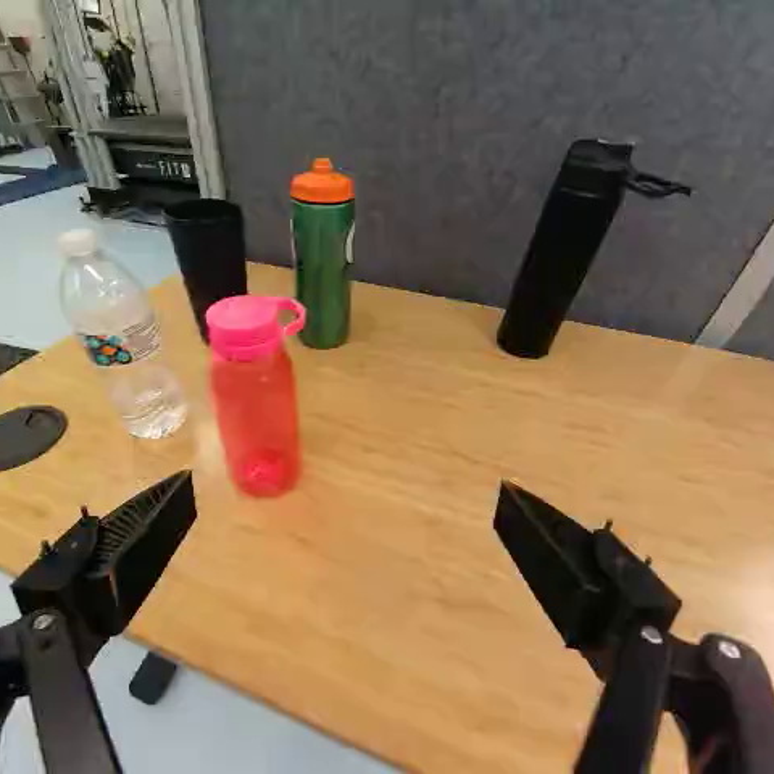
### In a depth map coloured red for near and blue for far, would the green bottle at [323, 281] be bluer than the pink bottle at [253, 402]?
Yes.

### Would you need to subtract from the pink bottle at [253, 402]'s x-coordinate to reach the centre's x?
No.

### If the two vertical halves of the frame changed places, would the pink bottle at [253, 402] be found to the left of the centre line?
No.

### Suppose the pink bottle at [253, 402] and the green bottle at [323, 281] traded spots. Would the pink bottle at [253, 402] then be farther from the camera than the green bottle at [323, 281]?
Yes.

